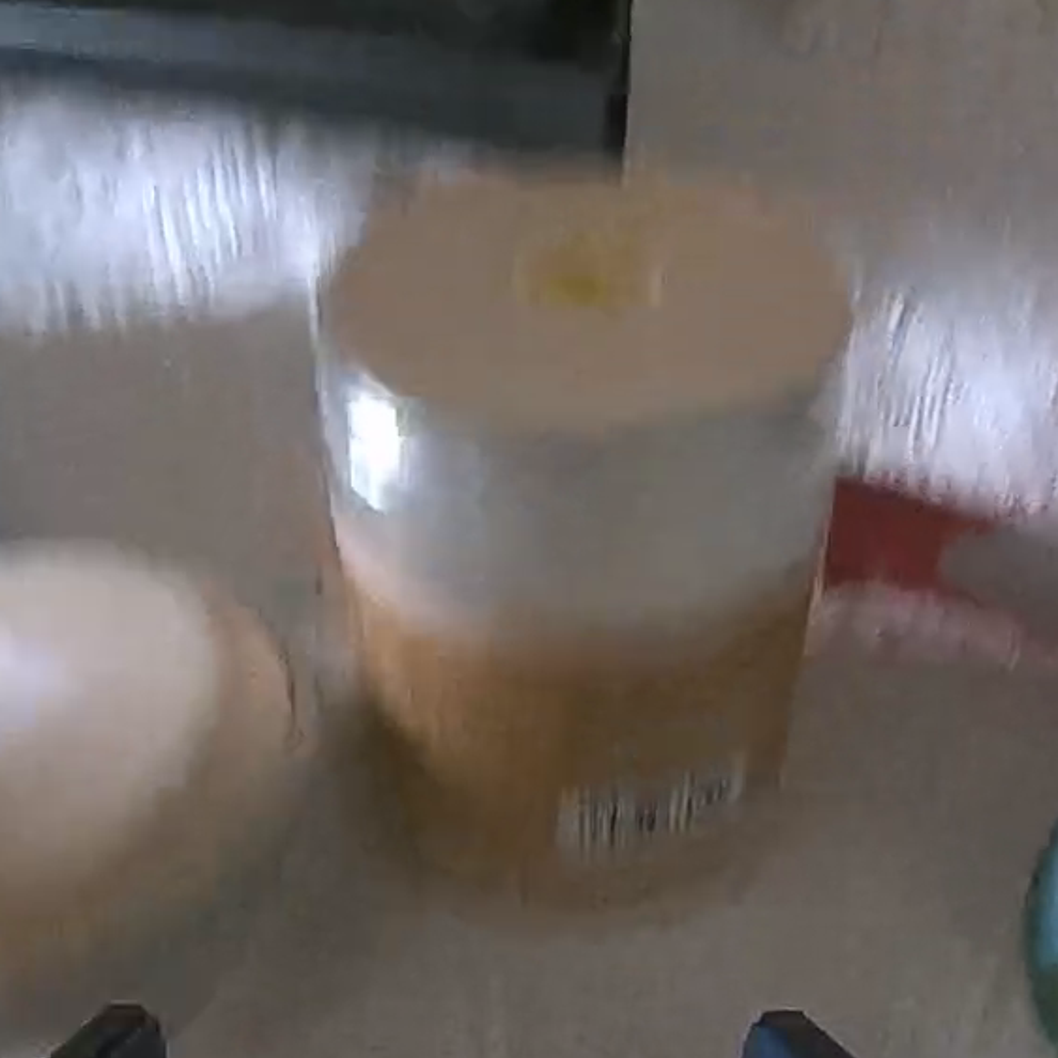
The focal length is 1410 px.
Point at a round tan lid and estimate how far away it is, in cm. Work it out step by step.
Pixel: (598, 303)
Edges: (321, 311), (847, 298)
Apparent size = √((847 - 321)² + (311 - 298)²) = 526 px
True size ≈ 6.9 cm
Distance = focal length × true size / apparent size = 1410 × 6.9 / 526 = 18.5 cm
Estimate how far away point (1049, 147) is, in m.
0.26
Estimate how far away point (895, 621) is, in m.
0.27
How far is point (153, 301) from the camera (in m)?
0.34
